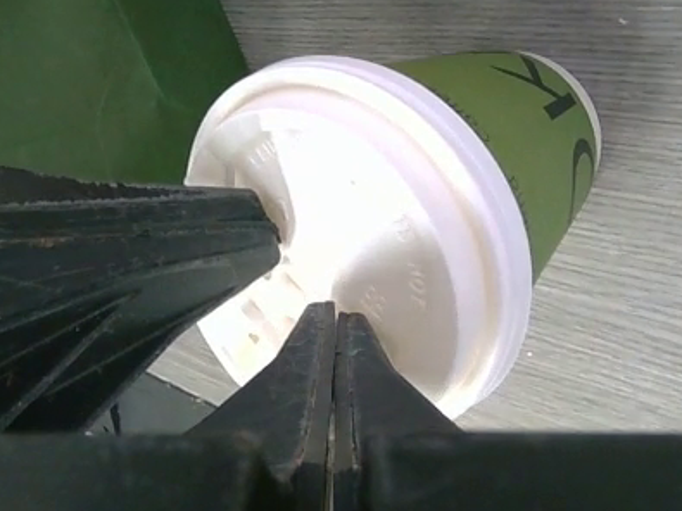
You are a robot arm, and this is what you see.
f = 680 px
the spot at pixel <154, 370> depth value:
442 mm.
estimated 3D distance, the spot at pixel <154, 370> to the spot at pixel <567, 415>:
275 mm.
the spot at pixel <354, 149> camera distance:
126 mm.
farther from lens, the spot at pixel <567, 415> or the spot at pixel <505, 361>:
The spot at pixel <567, 415>.
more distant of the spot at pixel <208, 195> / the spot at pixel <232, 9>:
The spot at pixel <232, 9>.
